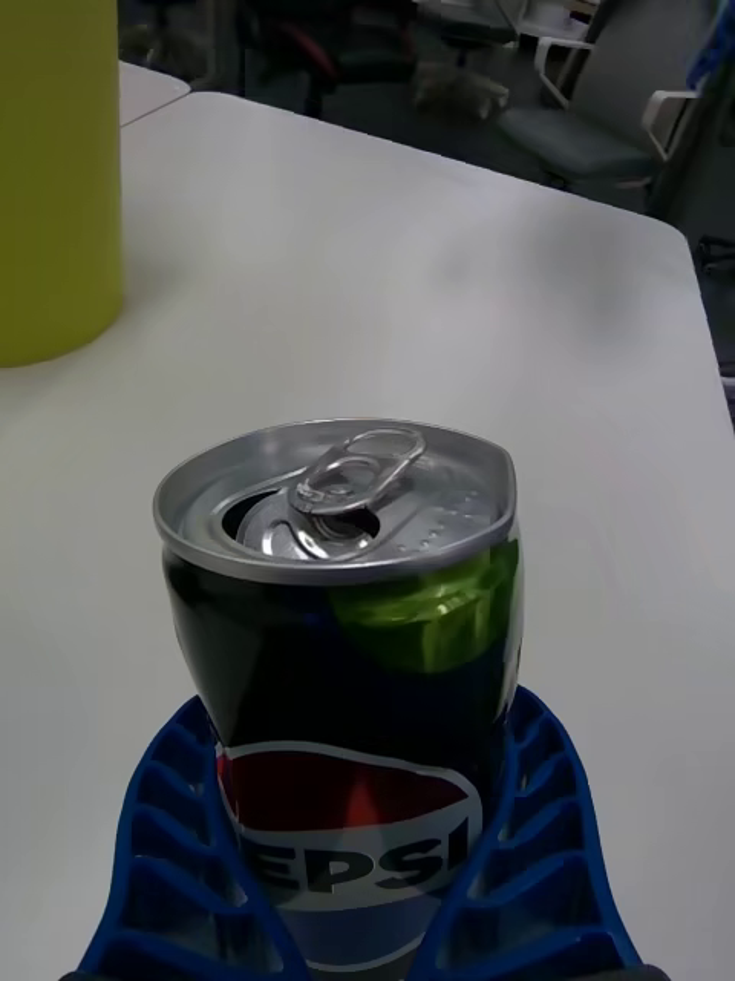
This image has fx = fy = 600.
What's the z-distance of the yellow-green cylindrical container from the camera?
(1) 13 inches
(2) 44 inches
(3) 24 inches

(1) 13 inches

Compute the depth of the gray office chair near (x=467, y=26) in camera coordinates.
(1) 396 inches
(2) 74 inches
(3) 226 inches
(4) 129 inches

(4) 129 inches

